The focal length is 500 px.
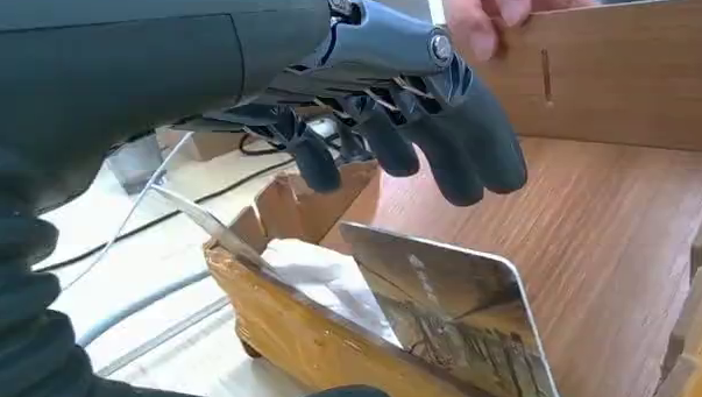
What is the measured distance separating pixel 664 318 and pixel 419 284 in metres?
0.094

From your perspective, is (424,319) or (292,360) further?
(292,360)

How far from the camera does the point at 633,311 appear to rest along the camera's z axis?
15.4 centimetres

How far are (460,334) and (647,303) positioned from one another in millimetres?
85

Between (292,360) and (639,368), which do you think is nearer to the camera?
(639,368)

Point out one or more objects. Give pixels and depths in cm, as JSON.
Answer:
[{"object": "card", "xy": [463, 323], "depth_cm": 10.6}]

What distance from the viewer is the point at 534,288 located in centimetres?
17.9

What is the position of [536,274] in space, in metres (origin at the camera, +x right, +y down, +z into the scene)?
(0.071, 0.029, 0.183)

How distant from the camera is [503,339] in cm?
9.8

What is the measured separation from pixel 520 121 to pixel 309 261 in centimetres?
12.7

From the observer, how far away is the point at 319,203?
274 millimetres

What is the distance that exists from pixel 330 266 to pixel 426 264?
118 mm

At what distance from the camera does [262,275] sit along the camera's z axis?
0.652 ft

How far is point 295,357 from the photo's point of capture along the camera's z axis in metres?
0.208

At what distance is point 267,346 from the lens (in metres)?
0.233

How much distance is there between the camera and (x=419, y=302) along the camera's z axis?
115 millimetres

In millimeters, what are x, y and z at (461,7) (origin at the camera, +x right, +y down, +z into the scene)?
(55, -94, 243)
